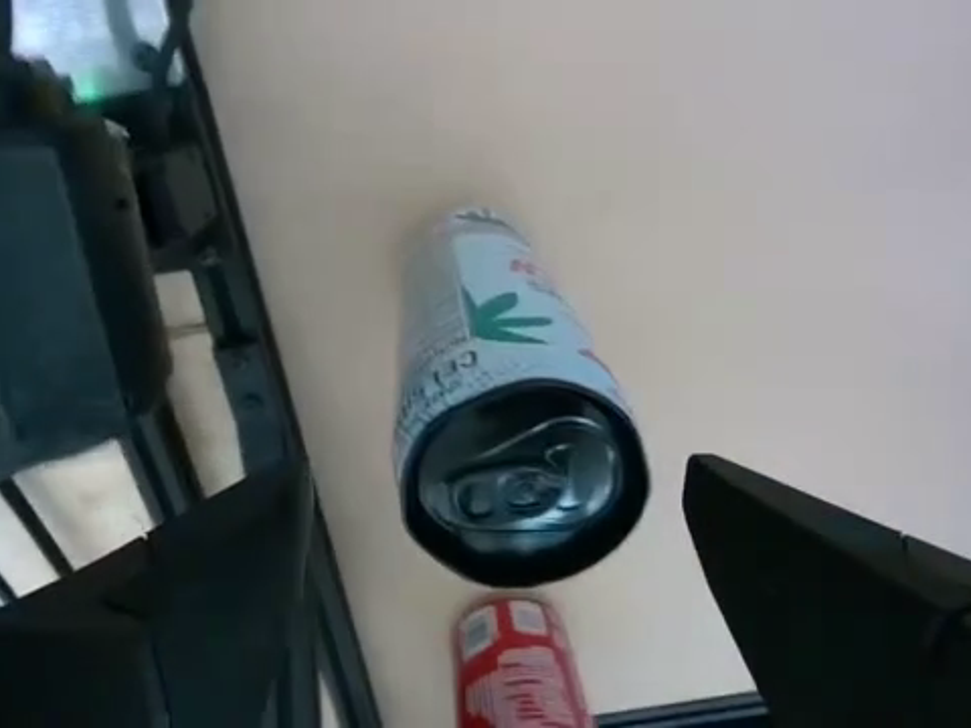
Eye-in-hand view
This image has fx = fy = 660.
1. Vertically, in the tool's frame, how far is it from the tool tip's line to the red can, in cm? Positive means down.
19.1
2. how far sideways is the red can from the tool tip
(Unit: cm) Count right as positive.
2.8
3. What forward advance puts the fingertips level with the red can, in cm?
15.7
